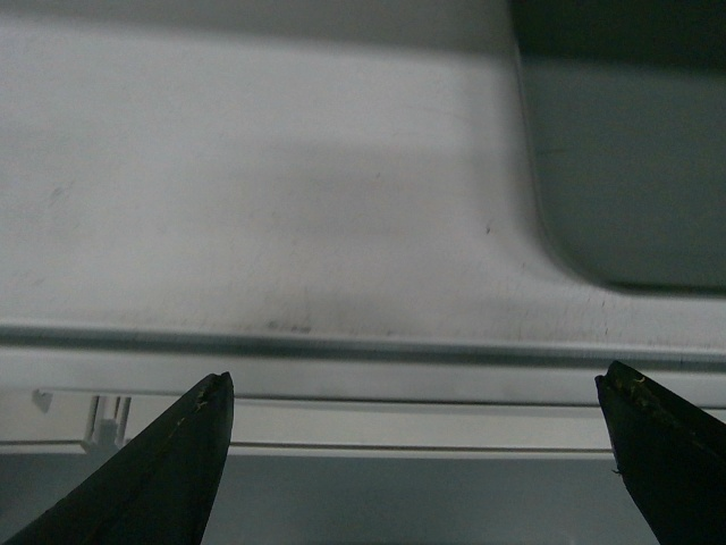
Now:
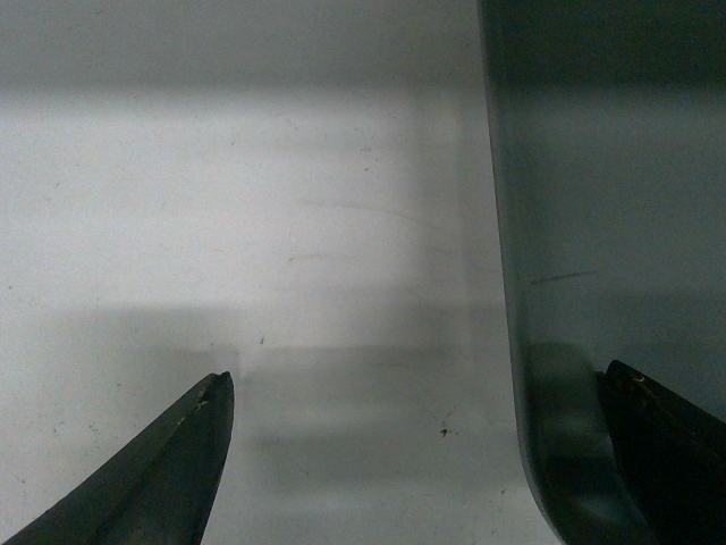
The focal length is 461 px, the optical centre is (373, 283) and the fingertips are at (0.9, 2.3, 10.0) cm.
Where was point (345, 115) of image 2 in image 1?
[424, 63]
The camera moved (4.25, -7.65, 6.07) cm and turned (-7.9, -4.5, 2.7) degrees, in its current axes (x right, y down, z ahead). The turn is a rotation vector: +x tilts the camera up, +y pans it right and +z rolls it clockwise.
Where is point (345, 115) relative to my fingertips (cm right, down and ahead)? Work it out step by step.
In image 1: (424, 63)
Lens distortion: small
With the camera's turn undone = (424, 63) rotated by (7.9, 4.5, -2.7) degrees = (454, -28)
Parallax in y = -28 − 115 = -143 px
Pixels from centre = -28 − 283 = -311 px
Depth = (focal length × move down − pixels from centre × move ahead) ÷ parallax = (461 × (-7.65) − (-311) × 6.07) ÷ (-143) = (-3526.65 − (-1887.77)) ÷ (-143) = -1638.88 ÷ (-143) = 11.5 cm
Right of the camera = (x − centre x) × depth ÷ focal length = (345 − 373) × 11.5 ÷ 461 = -0.7 cm
Down from the camera = (y − centre y) × depth ÷ focal length = (115 − 283) × 11.5 ÷ 461 = -4.2 cm
From the fingertips = (right, down, depth) − fingertips = (-0.7, -4.2, 11.5) − (0.9, 2.3, 10.0) = (-1.6, -6.5, 1.5) cm
Is that point where the fingertips would close? no
